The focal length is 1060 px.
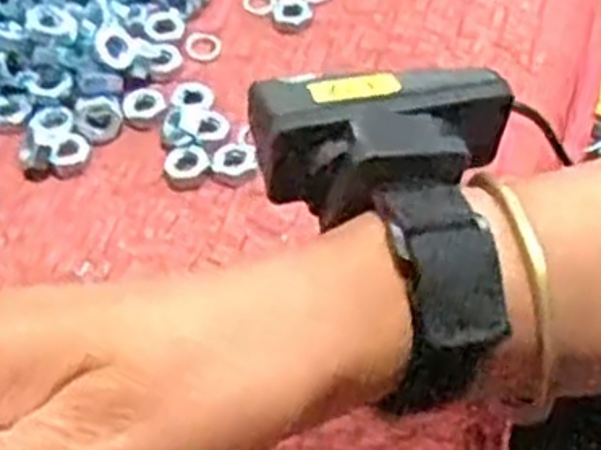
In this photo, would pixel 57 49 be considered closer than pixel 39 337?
No

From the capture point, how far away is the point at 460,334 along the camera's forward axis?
0.25 meters

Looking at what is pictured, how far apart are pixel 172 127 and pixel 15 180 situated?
0.205 ft

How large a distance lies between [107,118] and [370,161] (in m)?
0.18

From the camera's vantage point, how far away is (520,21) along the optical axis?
46.2 centimetres

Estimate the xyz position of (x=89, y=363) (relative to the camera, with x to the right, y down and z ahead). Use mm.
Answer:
(-45, 30, 232)

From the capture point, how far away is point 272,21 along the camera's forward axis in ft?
1.53

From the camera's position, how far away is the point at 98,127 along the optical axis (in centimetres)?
42.9

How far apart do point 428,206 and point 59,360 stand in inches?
3.74

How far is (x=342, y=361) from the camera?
0.800ft

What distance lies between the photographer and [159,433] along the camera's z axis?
0.23 metres

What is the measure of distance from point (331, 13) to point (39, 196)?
0.15m

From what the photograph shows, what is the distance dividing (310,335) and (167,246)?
0.16 meters

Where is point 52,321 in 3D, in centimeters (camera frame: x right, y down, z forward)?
(-5.5, 2.2, 24.6)

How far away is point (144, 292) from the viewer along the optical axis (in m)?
0.26

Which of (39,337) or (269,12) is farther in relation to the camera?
(269,12)

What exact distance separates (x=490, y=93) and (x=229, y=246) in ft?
0.45

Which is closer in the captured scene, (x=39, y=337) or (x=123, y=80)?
(x=39, y=337)

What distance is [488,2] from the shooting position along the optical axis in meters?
0.47

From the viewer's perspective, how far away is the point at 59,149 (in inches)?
16.65

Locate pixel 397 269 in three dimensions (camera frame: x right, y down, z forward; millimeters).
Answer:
(24, 11, 255)
